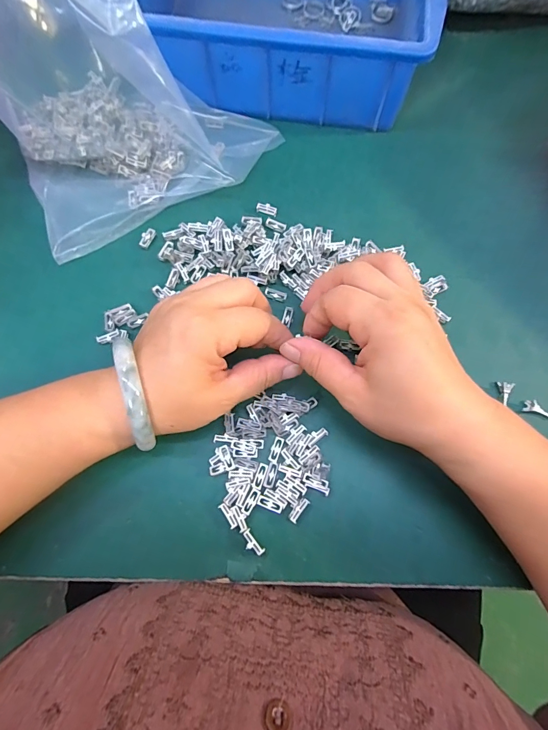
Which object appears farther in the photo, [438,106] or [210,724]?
[438,106]

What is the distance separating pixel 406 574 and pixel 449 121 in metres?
0.368

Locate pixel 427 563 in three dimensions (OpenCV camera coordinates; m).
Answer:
(0.097, 0.126, 0.231)

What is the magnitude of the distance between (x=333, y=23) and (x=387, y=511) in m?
0.442

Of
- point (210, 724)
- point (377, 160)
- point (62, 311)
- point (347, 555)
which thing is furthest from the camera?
point (377, 160)

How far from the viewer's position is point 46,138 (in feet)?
0.985

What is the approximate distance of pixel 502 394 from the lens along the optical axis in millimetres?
256

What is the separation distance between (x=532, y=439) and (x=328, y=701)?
0.164 meters

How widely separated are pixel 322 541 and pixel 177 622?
3.71 inches

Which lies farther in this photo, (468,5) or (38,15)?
(468,5)

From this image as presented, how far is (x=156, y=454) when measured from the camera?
245 mm

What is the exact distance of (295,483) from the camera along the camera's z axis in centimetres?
23.6

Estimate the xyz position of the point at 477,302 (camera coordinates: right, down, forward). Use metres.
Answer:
(0.155, -0.048, 0.278)

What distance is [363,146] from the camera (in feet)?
1.041

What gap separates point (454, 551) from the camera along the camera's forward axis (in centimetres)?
23.4

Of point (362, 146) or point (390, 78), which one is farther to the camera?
point (362, 146)

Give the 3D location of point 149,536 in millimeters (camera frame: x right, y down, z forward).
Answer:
(-80, 110, 234)

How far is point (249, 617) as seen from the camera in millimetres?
201

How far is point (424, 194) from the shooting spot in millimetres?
305

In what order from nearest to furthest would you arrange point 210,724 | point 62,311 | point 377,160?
point 210,724 → point 62,311 → point 377,160

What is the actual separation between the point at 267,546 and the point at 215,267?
201 millimetres

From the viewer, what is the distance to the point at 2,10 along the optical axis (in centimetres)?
27.0

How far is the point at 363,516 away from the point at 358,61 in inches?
12.76
